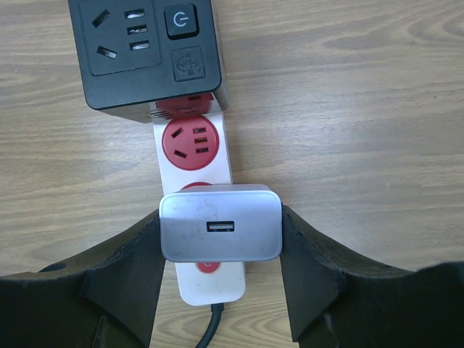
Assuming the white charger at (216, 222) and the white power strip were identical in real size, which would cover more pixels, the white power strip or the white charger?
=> The white charger
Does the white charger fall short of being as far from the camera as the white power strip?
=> Yes
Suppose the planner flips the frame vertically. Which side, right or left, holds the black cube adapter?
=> Left
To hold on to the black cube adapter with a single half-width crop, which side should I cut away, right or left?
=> Right
